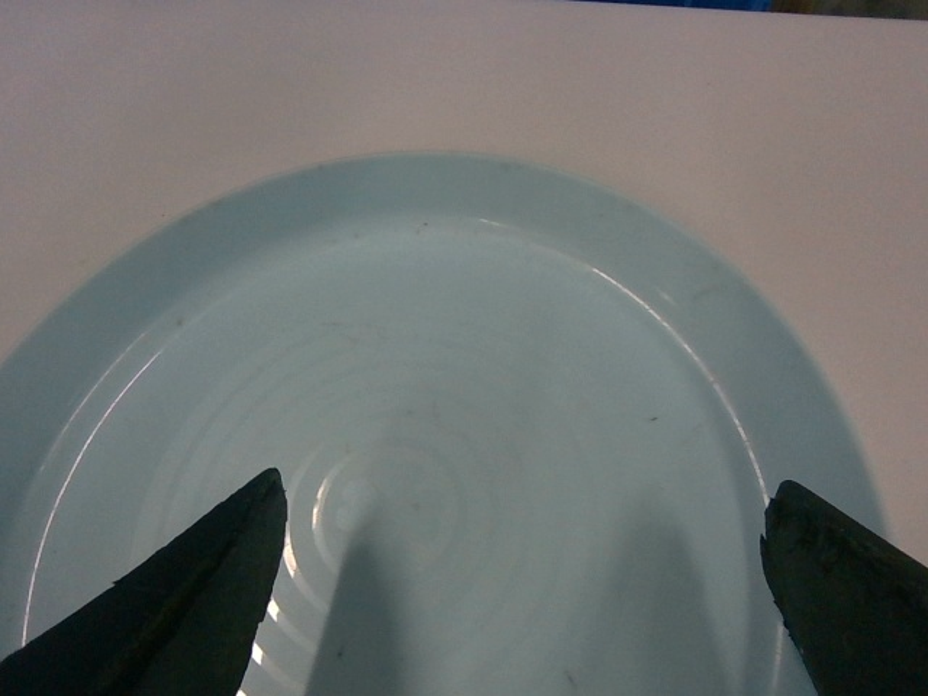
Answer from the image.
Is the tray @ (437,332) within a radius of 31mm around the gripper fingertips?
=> no
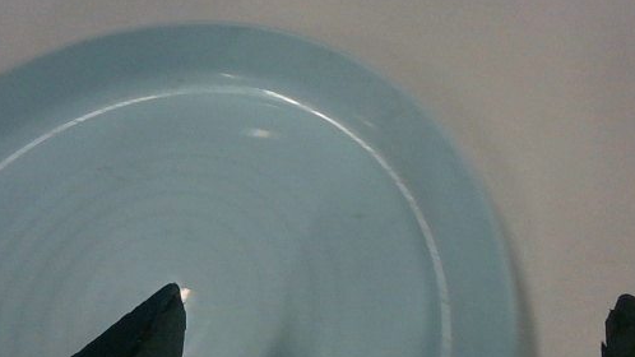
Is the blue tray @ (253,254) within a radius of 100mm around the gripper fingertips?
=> yes
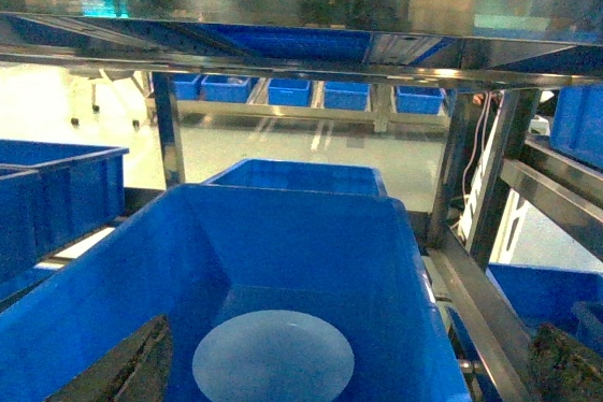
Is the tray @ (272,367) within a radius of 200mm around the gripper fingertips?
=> no
